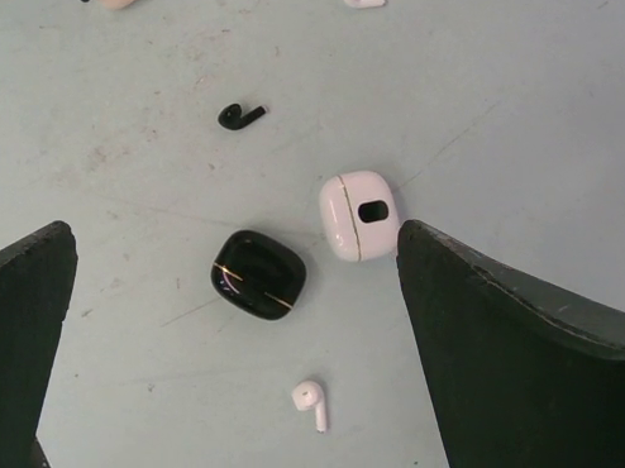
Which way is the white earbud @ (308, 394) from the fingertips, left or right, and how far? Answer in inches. 1.7 right
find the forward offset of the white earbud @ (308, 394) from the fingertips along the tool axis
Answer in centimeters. 1.8
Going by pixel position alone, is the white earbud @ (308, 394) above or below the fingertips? below
